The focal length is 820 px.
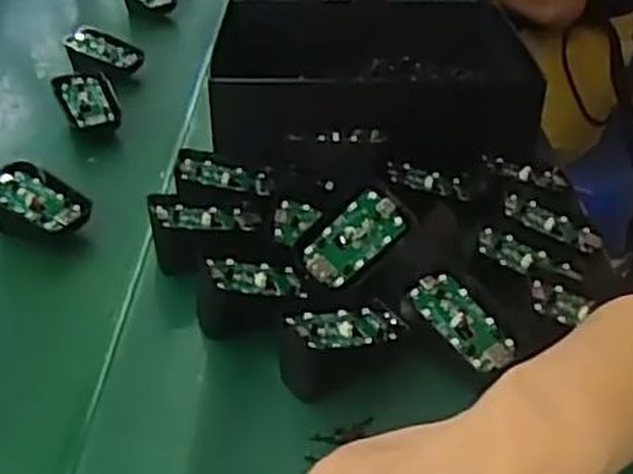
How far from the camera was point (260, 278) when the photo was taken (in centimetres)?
45.5

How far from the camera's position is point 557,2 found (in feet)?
3.10

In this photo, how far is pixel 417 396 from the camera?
0.41 m

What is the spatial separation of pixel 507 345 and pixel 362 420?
8.5cm

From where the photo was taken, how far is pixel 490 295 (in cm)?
44.0

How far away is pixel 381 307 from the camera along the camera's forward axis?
0.45 metres

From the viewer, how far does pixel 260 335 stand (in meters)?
0.44

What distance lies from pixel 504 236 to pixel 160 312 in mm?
207

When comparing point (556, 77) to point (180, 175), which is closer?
point (180, 175)

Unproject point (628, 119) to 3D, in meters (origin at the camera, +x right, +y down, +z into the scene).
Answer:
(0.450, -0.170, 1.164)

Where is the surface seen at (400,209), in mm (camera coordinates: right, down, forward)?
(49, -16, 474)

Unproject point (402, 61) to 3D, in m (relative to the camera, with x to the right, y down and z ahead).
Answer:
(0.072, -0.148, 0.686)

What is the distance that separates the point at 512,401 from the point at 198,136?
0.43 m

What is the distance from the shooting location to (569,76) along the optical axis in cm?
105.1

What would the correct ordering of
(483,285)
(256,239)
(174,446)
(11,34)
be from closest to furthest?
(174,446)
(483,285)
(256,239)
(11,34)

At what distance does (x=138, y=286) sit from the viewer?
505 mm

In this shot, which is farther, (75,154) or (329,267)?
(75,154)

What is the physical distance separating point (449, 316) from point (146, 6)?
0.60 meters

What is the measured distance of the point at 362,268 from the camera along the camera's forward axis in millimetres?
462

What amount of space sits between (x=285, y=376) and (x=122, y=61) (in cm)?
42.2

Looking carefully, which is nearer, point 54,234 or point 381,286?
point 381,286

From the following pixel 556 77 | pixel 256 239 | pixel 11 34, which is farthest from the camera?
pixel 11 34
